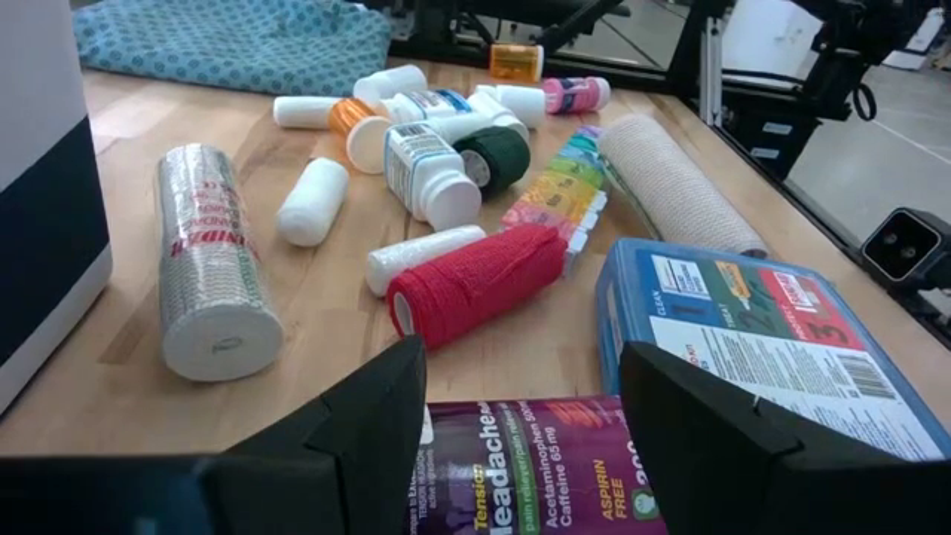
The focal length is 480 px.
Question: fingertips—the rainbow pill organizer seen at [562, 201] distance?
Answer: 255 millimeters

